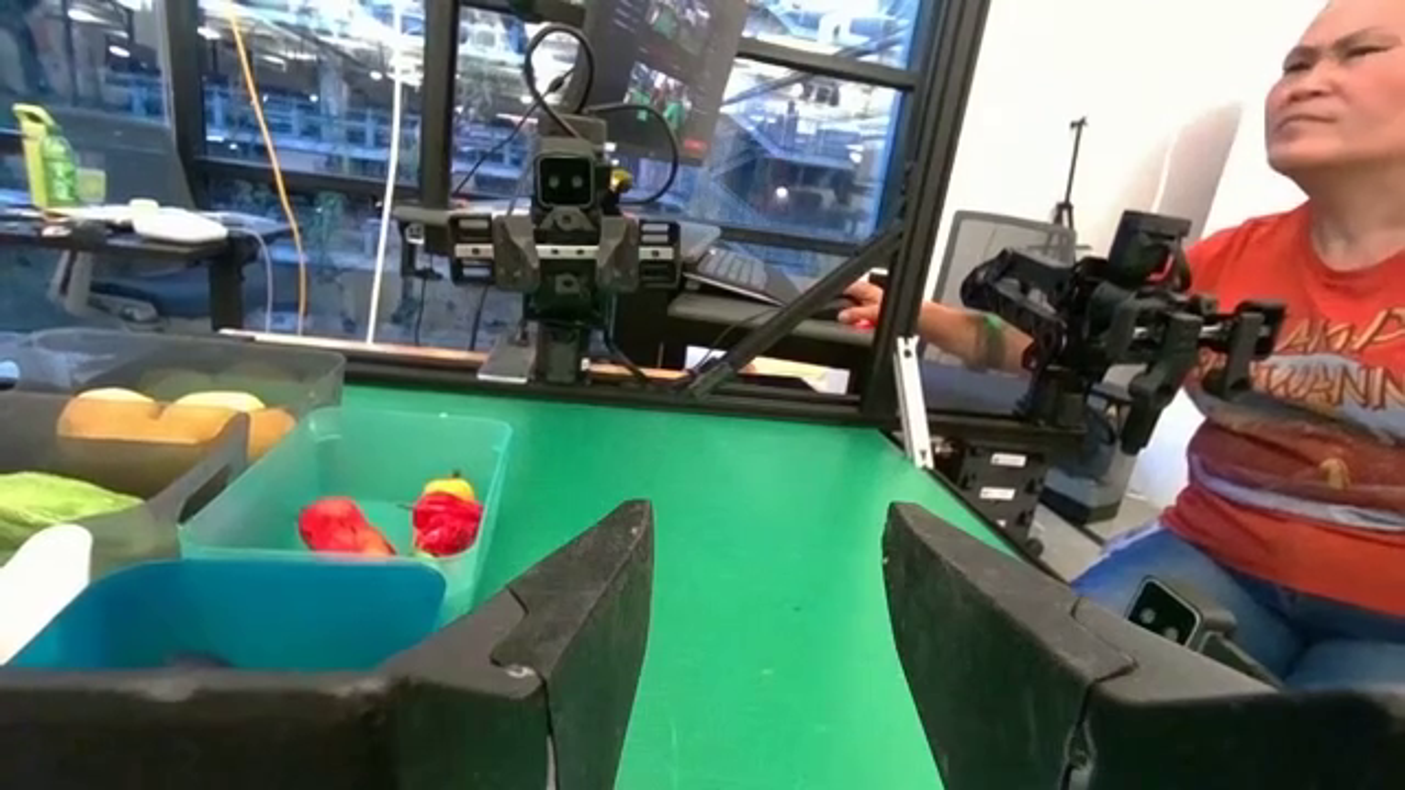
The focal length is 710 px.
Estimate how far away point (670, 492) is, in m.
0.547
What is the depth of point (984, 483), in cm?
89.6
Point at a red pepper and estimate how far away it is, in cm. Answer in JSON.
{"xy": [446, 516], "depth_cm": 41.7}
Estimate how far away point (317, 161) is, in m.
2.992
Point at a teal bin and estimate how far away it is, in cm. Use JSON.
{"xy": [358, 453], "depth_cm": 47.6}
